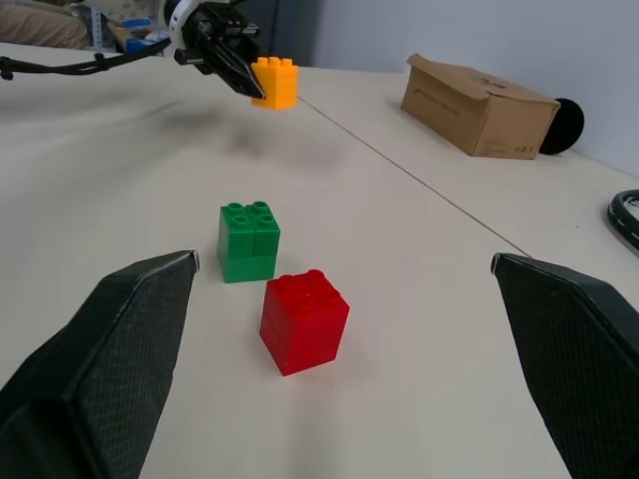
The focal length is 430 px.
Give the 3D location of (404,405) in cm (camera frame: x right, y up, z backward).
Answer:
(4.0, -7.8, -19.9)

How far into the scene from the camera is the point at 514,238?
14.60 inches

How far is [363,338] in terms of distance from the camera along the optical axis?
0.766ft

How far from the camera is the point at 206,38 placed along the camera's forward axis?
1.214 ft

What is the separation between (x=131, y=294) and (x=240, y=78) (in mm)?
347

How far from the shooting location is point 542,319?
79mm

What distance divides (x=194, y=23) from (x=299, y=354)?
0.32 metres

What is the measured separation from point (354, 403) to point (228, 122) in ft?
1.20

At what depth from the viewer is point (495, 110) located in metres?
0.53

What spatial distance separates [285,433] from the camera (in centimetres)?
17.8

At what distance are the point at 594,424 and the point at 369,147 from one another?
457 mm

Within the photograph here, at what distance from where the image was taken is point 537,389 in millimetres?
80

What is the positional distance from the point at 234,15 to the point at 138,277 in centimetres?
38.7

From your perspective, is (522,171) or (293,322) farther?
(522,171)

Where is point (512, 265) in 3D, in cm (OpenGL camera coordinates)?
(4.1, -0.6, -9.0)

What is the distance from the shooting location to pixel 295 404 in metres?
0.19

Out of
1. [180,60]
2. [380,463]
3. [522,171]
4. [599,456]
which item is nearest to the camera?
[599,456]

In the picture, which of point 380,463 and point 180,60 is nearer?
point 380,463

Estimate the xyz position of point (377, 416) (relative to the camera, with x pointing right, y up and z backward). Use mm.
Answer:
(26, -80, -192)

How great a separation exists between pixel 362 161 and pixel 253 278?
0.24m

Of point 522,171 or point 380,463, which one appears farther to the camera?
point 522,171

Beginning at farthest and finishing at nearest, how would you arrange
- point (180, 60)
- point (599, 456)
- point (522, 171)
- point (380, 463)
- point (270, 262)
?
point (522, 171) > point (180, 60) > point (270, 262) > point (380, 463) > point (599, 456)

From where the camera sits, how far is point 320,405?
0.19 m
